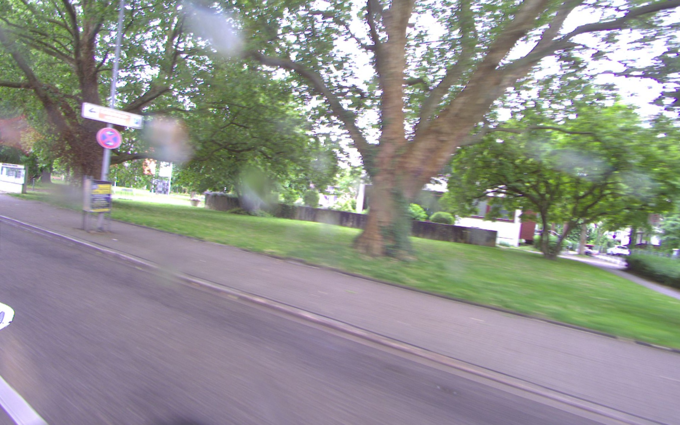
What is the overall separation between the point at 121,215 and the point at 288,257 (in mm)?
10408

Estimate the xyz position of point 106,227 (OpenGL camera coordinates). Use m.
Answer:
(-8.04, -0.19, -11.95)

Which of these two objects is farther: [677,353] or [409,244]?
[409,244]

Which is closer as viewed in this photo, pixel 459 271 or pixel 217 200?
pixel 459 271

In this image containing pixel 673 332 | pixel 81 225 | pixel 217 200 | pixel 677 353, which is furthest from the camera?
pixel 217 200

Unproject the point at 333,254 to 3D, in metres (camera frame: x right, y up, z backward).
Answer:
(-0.24, -0.87, -9.91)

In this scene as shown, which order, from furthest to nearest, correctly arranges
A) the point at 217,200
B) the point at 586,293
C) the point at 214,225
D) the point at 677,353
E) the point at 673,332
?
the point at 217,200
the point at 214,225
the point at 586,293
the point at 673,332
the point at 677,353

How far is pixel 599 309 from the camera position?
276 inches

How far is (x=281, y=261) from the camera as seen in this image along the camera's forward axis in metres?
9.18

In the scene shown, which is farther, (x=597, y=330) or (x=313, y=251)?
(x=313, y=251)

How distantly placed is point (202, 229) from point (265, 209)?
67.2 ft

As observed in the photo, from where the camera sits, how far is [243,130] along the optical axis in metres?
24.0

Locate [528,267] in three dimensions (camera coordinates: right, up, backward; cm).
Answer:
(760, -179, -1423)

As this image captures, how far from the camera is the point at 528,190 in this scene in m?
21.5

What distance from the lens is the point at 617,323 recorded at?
6.00 m

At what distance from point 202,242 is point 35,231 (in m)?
4.75

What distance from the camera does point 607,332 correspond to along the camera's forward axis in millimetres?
5732

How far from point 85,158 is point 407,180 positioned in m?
18.5

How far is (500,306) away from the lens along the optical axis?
6.59m

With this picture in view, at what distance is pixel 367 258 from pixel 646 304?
6836 millimetres

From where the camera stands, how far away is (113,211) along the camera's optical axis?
16282 millimetres

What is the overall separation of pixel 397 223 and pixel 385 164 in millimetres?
1653

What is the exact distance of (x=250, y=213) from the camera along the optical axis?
31699 millimetres
